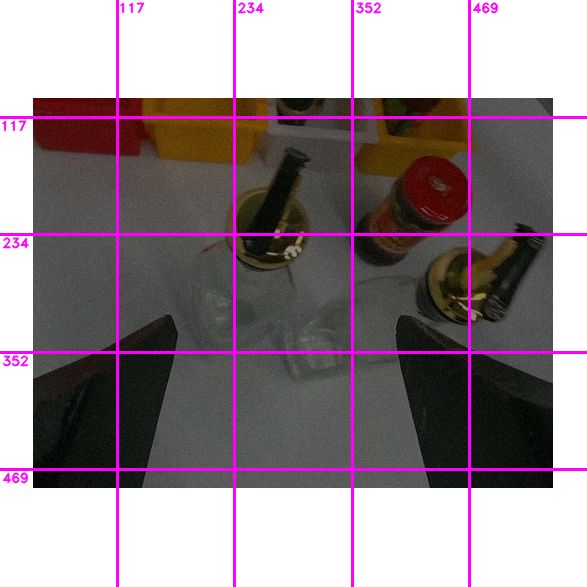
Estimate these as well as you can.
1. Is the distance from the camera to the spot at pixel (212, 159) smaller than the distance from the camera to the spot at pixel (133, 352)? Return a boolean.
False
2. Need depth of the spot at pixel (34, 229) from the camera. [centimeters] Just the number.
39.0
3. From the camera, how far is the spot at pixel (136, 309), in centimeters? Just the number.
39.2
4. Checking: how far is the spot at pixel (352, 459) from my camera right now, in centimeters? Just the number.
40.2
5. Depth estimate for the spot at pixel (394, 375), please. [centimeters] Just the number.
43.6
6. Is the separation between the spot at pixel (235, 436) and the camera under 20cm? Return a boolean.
False
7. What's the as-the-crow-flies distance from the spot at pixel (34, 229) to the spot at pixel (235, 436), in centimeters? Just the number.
28.4
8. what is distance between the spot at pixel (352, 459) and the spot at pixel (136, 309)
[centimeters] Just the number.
26.1
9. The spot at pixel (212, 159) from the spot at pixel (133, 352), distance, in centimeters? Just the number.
37.8
